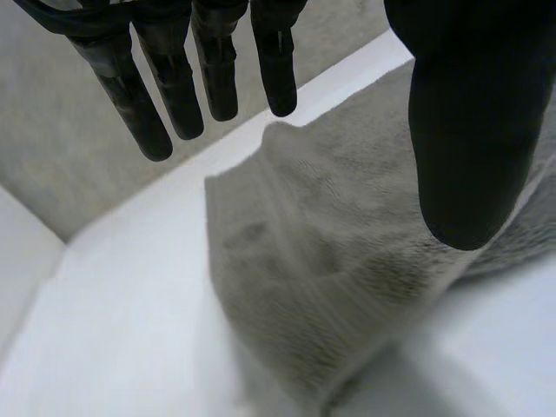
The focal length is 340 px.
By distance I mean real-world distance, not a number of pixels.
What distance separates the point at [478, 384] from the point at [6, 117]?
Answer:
73.9 centimeters.
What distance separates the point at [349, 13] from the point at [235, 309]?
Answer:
69.4 centimeters.
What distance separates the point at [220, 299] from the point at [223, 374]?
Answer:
6.9 centimeters.
